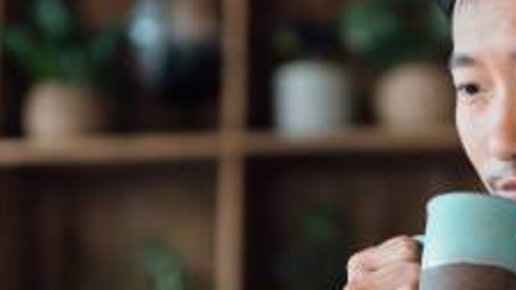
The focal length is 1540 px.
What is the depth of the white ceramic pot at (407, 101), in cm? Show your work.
Edges: (371, 96), (452, 96)
Actual span ≈ 17.9 cm
Span in the image = 452 - 371 = 81 px
Distance from the camera = focal length × actual span / span in the image = 1540 × 17.9 / 81 = 340.3 cm
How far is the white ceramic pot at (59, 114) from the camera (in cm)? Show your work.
Edges: (21, 110), (108, 110)
Actual span ≈ 20.4 cm
Span in the image = 108 - 21 = 87 px
Distance from the camera = focal length × actual span / span in the image = 1540 × 20.4 / 87 = 361.1 cm
